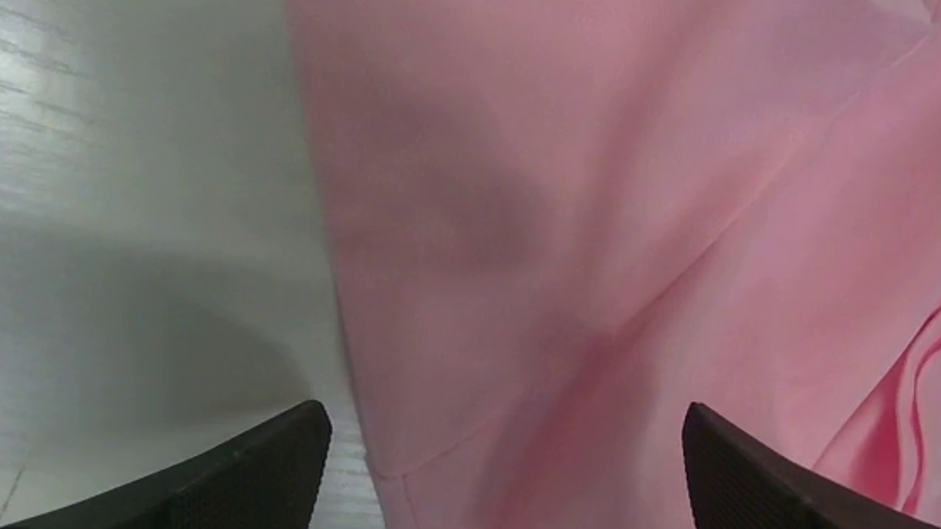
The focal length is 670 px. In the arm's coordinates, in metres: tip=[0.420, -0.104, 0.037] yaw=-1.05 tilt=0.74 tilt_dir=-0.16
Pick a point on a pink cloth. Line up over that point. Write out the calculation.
Pink cloth: pixel (646, 172)
Spot straight below the gripper: (456, 378)
Error right in the image ≈ 0.052 m
Error up in the image ≈ 0.050 m
Image right, in the arm's axes = (cos(yaw), sin(yaw)) = (cos(-1.05), sin(-1.05)) = (0.498, -0.867)
Image up, in the arm's axes = (-sin(yaw), cos(yaw)) = (0.867, 0.498)
Move = error right × image right + error up × image up = 0.052 × (0.498, -0.867) + 0.050 × (0.867, 0.498) = (0.069, -0.020) m
New position = tip + move = (0.420, -0.104) + (0.069, -0.020) = (0.489, -0.124) m
Distance to move = √(0.069² + (-0.020)²) = 0.072 m
Already lined up (within 0.02 m)? 0.072 ≥ 0.02, so no
